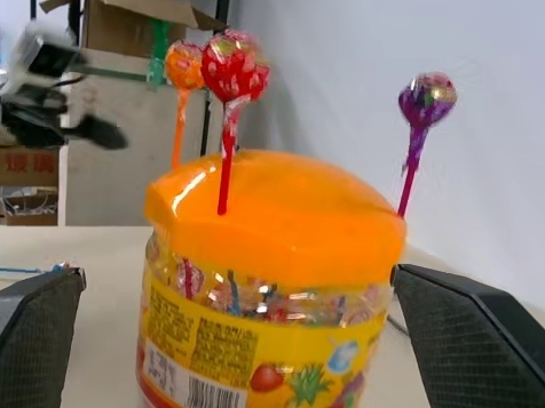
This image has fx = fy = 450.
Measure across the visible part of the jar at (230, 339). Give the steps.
Real size ≈ 12.3 cm
Edge pixels: (139, 334), (375, 347)
Size in the image = √((375 - 139)² + (347 - 334)²) = 236 px
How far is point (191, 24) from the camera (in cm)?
100.0
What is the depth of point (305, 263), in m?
0.192
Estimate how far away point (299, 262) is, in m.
0.192
